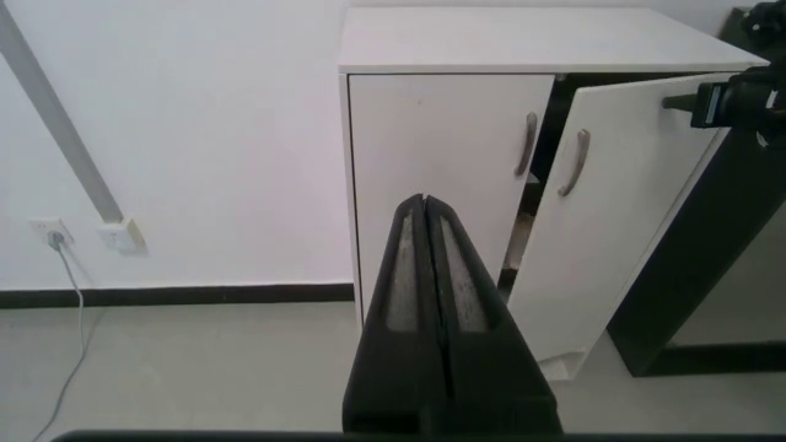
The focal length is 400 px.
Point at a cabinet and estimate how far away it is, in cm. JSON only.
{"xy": [528, 36], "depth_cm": 47.7}
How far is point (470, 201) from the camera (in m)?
0.522
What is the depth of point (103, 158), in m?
0.728
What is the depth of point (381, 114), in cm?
43.1
